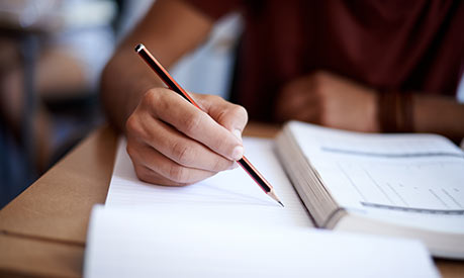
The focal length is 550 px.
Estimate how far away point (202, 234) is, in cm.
34.2
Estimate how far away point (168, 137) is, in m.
0.418
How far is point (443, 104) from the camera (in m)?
0.639
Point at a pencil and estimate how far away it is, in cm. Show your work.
Pixel: (188, 98)
Opposite edges: (137, 45), (283, 205)
Size in the image = sqrt((283 - 137)^2 + (205 - 45)^2) = 217 px
True size: about 16.5 cm
Distance = focal length * true size / size in the image = 550 * 16.5 / 217 = 41.8 cm
